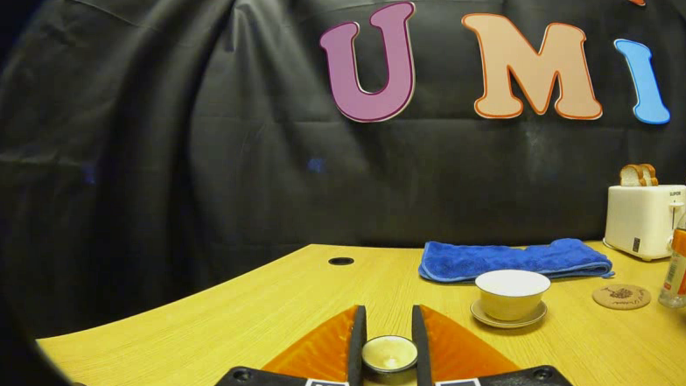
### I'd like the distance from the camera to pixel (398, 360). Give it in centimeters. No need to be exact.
From the lens, pixel (398, 360) is about 10 cm away.

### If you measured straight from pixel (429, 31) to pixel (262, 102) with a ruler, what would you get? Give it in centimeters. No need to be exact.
In the real scene, pixel (429, 31) and pixel (262, 102) are separated by 48 cm, point to point.

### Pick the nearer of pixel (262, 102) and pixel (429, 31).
Of pixel (262, 102) and pixel (429, 31), the one in front from the camera's view is pixel (429, 31).

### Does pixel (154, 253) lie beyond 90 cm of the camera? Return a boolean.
false

